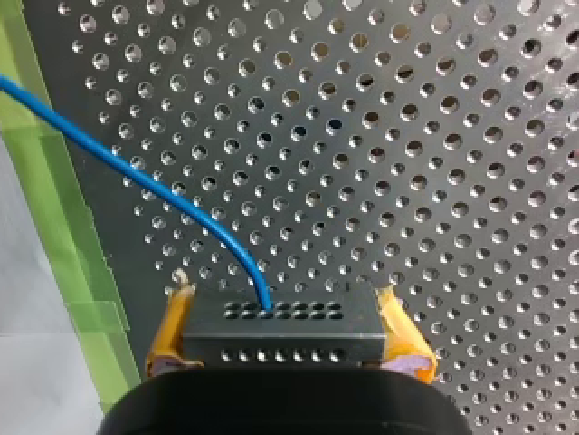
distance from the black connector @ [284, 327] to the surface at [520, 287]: 257 mm
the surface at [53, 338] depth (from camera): 402 mm
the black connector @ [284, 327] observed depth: 112 mm
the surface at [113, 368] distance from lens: 402 mm
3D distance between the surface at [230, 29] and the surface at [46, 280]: 220 mm
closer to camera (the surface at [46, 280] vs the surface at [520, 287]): The surface at [520, 287]
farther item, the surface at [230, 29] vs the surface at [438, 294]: The surface at [438, 294]
